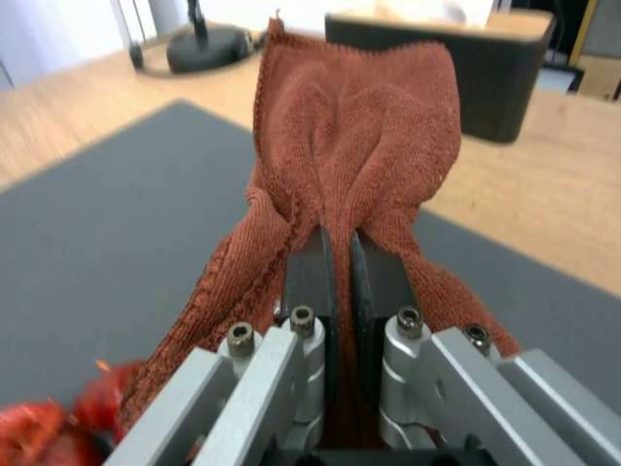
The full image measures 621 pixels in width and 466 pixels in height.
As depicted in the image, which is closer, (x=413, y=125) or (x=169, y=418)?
(x=169, y=418)

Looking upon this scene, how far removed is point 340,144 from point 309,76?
4.0 cm

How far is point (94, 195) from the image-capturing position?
30.9 cm

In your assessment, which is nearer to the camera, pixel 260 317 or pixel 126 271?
pixel 260 317

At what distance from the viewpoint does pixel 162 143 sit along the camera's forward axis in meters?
0.37

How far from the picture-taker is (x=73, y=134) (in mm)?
409

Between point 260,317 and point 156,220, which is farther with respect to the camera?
point 156,220

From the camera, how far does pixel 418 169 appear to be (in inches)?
5.51

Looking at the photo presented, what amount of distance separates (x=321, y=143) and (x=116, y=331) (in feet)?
0.54

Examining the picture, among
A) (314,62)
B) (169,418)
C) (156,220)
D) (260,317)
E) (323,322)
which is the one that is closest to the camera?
(169,418)

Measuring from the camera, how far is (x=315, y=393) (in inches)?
3.39

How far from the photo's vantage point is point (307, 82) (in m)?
0.17

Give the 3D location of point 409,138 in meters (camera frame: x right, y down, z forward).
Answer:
(0.046, -0.033, 0.145)

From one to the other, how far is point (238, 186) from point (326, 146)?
0.546ft

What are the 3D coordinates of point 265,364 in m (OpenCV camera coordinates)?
(-0.010, 0.022, 0.071)

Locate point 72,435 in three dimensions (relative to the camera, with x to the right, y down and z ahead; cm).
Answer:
(-11.6, 7.5, 15.4)

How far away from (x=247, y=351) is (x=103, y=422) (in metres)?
0.12

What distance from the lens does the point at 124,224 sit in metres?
0.28

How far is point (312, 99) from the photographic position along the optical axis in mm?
159

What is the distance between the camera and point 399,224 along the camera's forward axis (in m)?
0.13

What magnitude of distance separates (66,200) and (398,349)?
348 millimetres

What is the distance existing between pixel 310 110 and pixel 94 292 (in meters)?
0.19

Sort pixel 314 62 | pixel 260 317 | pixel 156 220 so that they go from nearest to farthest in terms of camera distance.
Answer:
1. pixel 260 317
2. pixel 314 62
3. pixel 156 220
